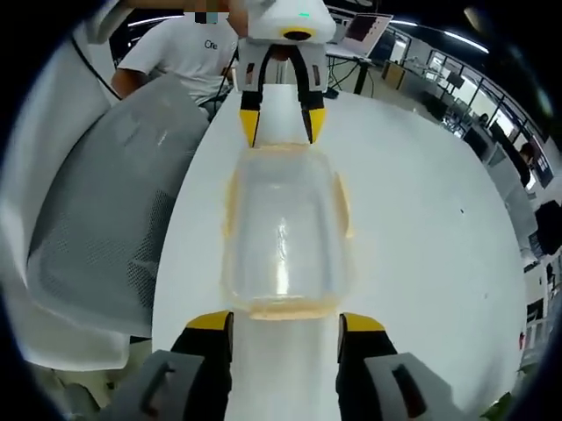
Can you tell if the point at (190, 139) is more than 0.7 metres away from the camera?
No.
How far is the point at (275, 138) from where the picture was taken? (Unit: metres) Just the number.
0.330
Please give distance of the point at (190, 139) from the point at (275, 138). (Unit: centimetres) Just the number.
17.5
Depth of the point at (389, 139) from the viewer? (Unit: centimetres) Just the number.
37.2
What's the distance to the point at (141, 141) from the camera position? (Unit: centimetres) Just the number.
21.3
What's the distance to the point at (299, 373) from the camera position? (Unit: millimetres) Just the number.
154
